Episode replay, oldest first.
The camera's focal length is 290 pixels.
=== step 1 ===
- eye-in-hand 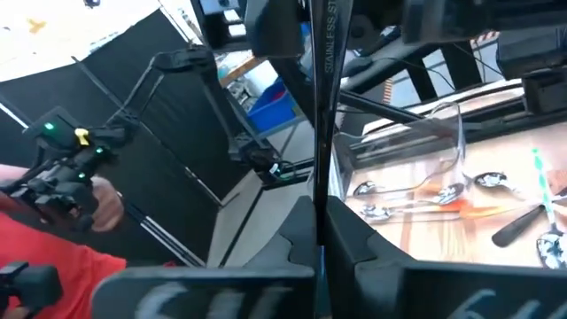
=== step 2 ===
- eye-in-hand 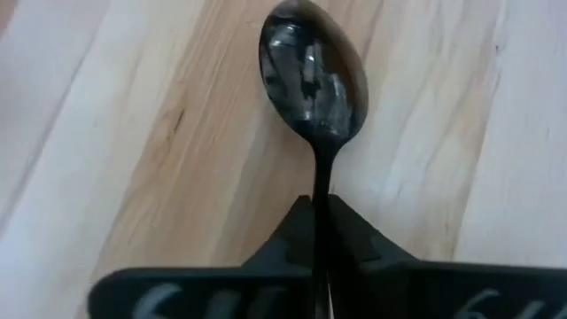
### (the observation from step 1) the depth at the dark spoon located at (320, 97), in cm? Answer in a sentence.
It's 8 centimeters away.

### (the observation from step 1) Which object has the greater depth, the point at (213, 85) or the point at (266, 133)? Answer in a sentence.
That's the point at (266, 133).

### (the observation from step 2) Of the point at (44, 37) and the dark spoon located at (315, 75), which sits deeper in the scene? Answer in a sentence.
It would be the point at (44, 37).

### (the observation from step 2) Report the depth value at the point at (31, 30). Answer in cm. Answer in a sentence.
It's roughly 11 centimeters from the lens.

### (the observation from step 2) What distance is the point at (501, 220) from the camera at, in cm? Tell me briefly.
Roughly 10 centimeters from the viewpoint.

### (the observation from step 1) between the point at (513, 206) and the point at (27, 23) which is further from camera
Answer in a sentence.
The point at (27, 23) is further.

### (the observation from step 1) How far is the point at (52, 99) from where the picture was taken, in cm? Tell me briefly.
About 172 centimeters.

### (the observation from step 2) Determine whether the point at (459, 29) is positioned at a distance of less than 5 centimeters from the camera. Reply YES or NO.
NO

